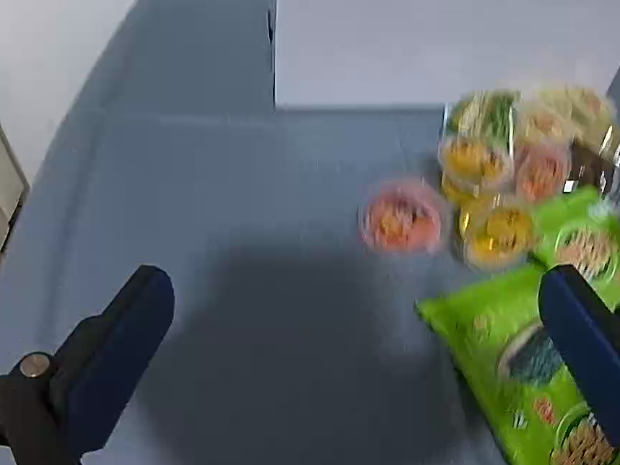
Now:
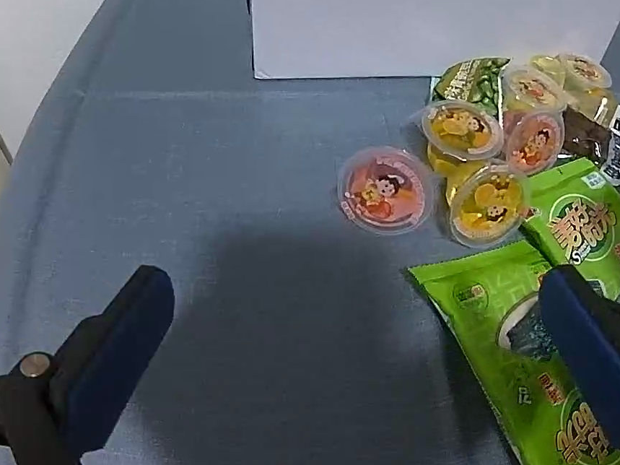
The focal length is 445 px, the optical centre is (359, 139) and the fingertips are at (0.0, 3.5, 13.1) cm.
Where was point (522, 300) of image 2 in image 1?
[523, 327]
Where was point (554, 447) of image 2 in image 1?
out of view
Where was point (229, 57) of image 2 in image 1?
[249, 83]
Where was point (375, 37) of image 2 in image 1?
[393, 70]
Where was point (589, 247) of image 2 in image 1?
[592, 273]
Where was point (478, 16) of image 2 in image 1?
[487, 48]
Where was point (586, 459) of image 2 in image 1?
out of view
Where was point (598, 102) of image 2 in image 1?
[604, 133]
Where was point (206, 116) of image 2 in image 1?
[228, 142]
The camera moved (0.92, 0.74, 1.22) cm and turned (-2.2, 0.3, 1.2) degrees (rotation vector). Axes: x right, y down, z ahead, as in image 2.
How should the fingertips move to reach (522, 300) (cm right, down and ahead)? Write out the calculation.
Match in image 1: (523, 327)
Lens distortion: too large to triangulate
Depth by eye: about 18.8 cm
Right of the camera: about 7.6 cm
Down from the camera: about 7.5 cm
From the fingertips = (right, down, depth) - fingertips = (7.6, 7.5, 18.8) - (0.0, 3.5, 13.1) = (7.6, 4.0, 5.7) cm
Would the fingertips close on that exact spot? no
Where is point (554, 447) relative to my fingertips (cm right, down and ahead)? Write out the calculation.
Match in image 1: out of view, so can't triangulate
Depth by eye: about 13.5 cm
Right of the camera: about 7.9 cm
Down from the camera: about 12.5 cm
From the fingertips = (right, down, depth) - fingertips = (7.9, 12.5, 13.5) - (0.0, 3.5, 13.1) = (7.9, 9.0, 0.4) cm
Would the fingertips close on that exact spot? no
